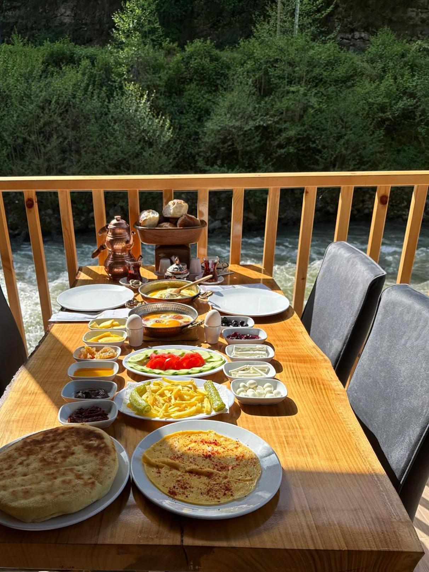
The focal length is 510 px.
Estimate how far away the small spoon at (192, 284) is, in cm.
197.8
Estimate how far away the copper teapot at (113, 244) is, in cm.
219.1
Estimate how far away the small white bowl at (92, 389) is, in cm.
133.6
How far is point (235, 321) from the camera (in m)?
1.741
